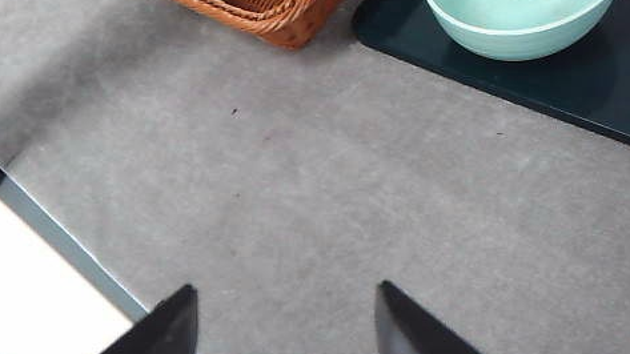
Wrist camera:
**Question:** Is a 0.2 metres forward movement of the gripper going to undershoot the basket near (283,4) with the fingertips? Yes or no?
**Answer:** yes

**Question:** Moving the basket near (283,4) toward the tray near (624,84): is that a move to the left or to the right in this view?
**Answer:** right

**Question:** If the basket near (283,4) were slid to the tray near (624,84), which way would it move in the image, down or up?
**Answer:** down

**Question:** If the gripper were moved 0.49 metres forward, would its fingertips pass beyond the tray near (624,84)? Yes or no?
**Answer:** yes

